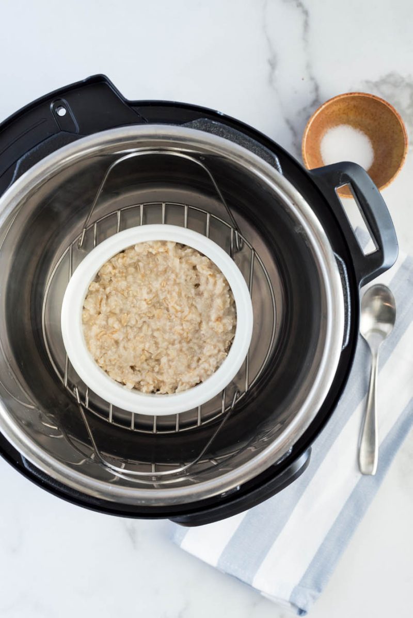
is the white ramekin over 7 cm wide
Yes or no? Yes.
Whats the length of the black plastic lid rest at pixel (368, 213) About 7.8 cm.
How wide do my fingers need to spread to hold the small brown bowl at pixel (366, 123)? About 8.3 cm.
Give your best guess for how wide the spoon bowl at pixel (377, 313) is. About 2.7 cm.
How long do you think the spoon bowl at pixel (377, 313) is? About 4.4 cm.
